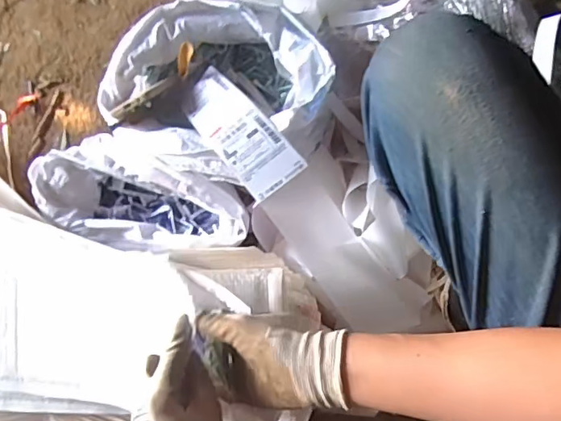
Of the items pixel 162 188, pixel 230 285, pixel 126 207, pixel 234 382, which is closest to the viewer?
pixel 234 382

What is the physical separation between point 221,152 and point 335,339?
0.31 m

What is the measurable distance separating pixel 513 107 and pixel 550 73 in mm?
269

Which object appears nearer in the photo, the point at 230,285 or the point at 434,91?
the point at 434,91

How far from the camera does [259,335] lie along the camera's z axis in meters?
0.43

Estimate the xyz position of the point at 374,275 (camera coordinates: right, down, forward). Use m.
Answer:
(0.122, 0.084, 0.664)

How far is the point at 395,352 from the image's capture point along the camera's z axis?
387mm

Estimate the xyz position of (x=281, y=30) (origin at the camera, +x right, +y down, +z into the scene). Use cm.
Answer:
(0.2, -24.4, 69.4)

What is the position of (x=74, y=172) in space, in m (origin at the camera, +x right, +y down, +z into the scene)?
(-0.325, -0.059, 0.808)

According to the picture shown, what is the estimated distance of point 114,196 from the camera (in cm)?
86.3

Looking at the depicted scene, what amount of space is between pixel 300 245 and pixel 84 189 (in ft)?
1.31

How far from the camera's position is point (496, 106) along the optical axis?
0.36m

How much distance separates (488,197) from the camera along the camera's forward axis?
14.92 inches

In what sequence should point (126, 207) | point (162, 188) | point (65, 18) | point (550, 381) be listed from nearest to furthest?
point (550, 381)
point (162, 188)
point (126, 207)
point (65, 18)

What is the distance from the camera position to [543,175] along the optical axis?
1.197ft

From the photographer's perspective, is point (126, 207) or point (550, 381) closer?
point (550, 381)

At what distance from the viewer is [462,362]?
365 mm

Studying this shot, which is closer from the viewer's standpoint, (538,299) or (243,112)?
(538,299)

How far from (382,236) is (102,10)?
0.66 metres

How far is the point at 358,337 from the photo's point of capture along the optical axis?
0.41 m

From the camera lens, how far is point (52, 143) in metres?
0.95

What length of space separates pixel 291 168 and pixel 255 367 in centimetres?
26.5

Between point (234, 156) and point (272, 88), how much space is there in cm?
19.2
